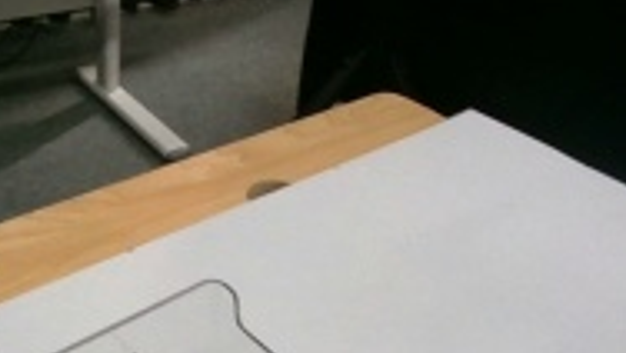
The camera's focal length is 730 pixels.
If you measured from the camera, would point 118,71 or point 577,331 be closer? Answer in JSON.

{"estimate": "point 577,331"}

Which one is closer up, point 18,51 or point 611,38? Answer in JSON.

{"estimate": "point 611,38"}

Depth estimate for point 604,21, please. Answer in feet. Answer in JSON.

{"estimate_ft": 4.3}

